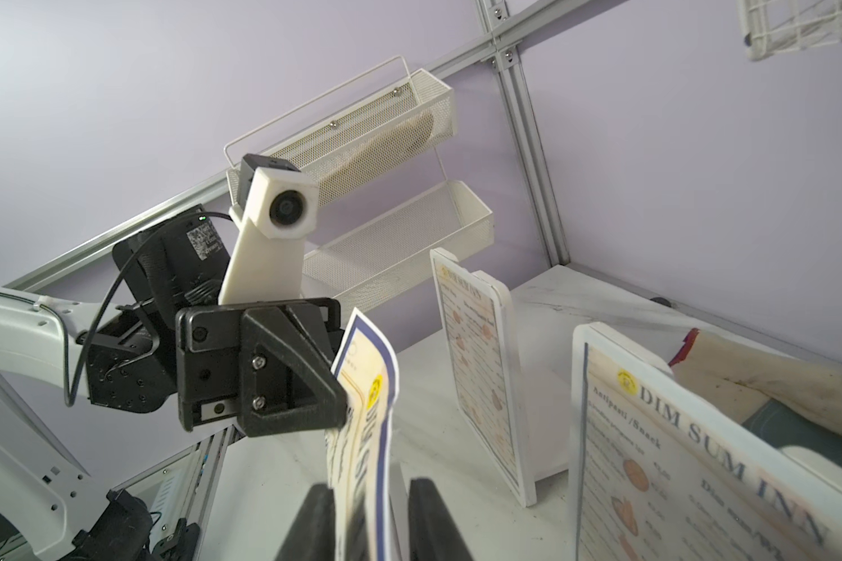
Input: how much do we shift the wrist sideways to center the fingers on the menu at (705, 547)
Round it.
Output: right: 15 cm
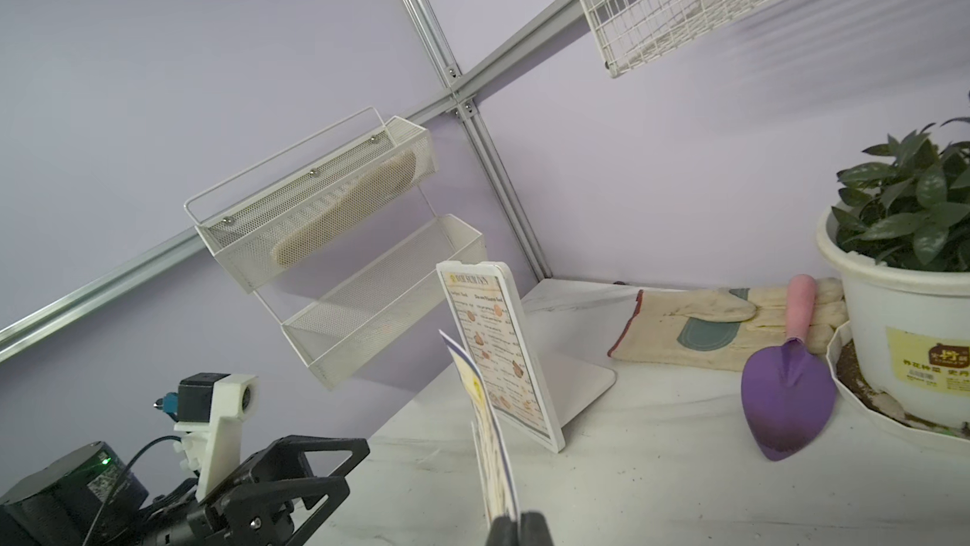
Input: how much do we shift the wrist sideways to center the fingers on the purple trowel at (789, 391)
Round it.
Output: right: 24 cm
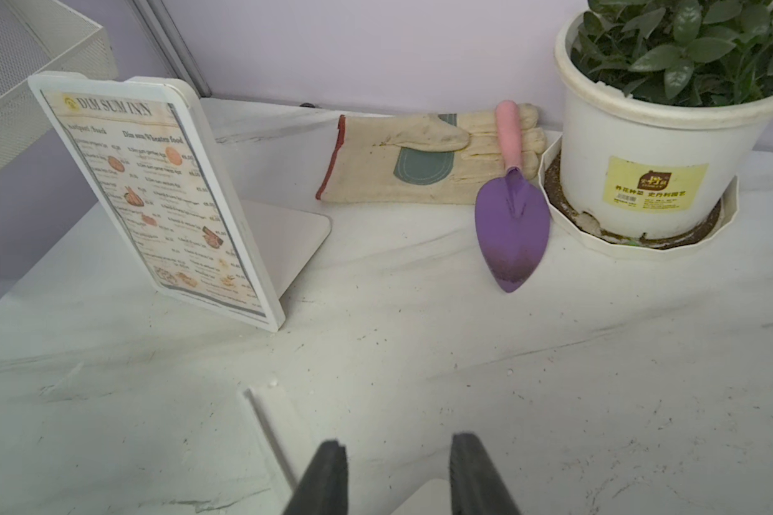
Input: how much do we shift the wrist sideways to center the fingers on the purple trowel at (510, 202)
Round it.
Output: right: 10 cm
